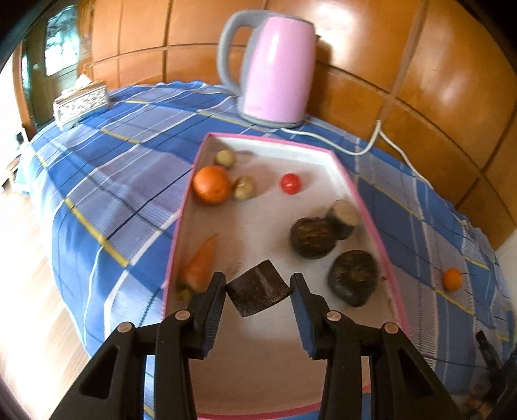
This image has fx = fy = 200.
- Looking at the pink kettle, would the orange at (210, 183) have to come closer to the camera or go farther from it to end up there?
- Farther
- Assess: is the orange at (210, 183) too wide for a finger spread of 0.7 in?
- Yes
